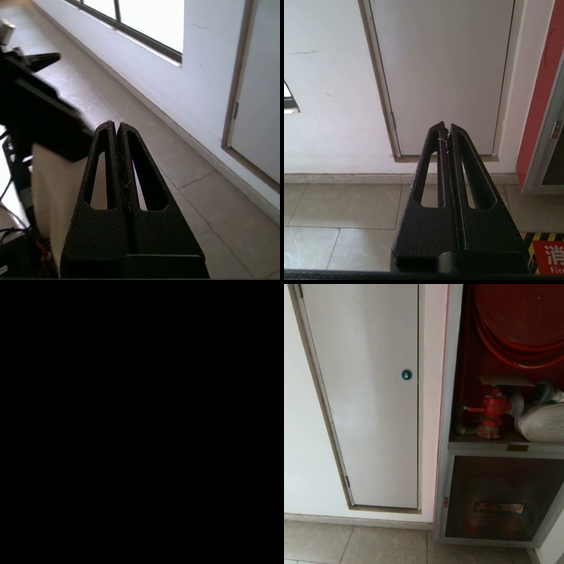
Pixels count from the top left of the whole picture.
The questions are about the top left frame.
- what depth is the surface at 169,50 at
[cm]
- 190.3 cm
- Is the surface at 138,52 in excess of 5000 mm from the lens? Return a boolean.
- false
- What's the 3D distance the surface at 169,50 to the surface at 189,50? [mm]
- 333 mm
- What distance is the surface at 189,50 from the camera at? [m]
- 1.597 m
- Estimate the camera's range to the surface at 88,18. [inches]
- 117.6 in
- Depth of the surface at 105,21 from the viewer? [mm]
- 2654 mm
